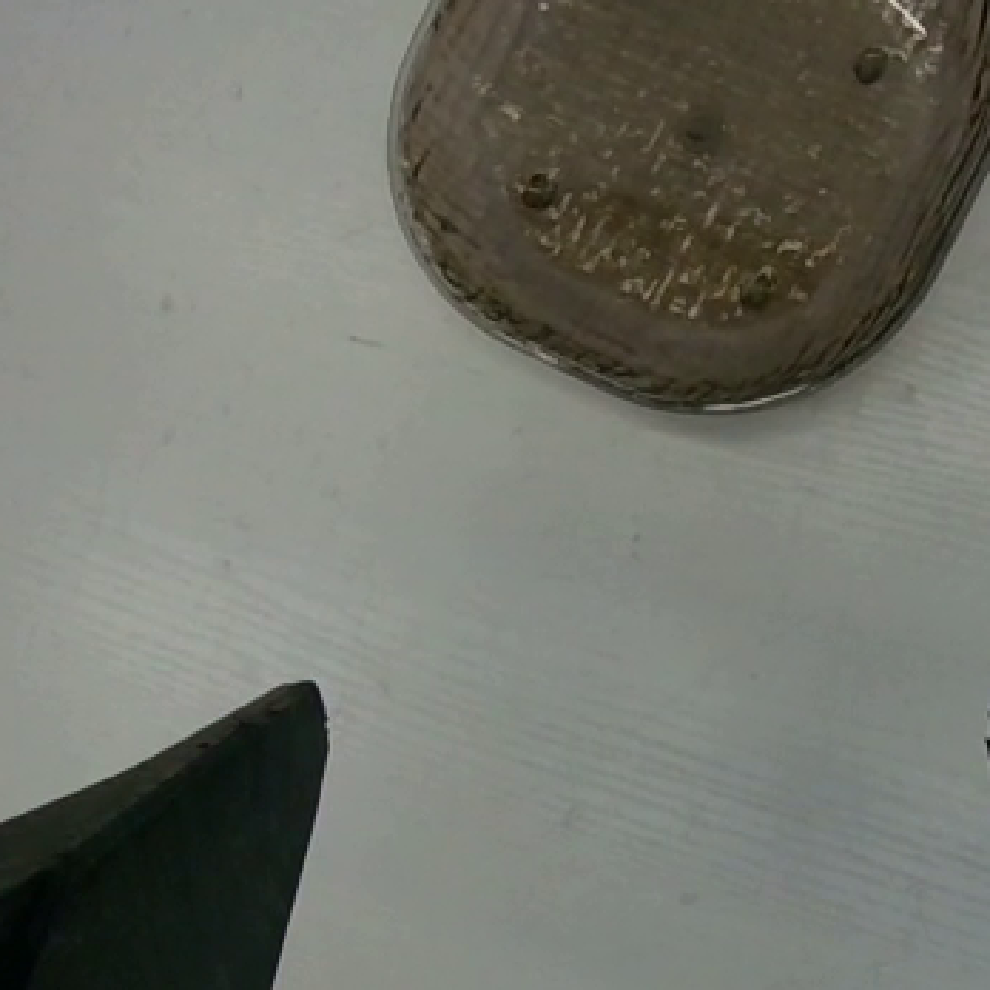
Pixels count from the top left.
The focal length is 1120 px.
lens-to-smoky grey-brown plate located at (704, 106) distance: 28.0 cm.
the smoky grey-brown plate located at (704, 106) L-R distance from jaws: Right: 1.3 cm.
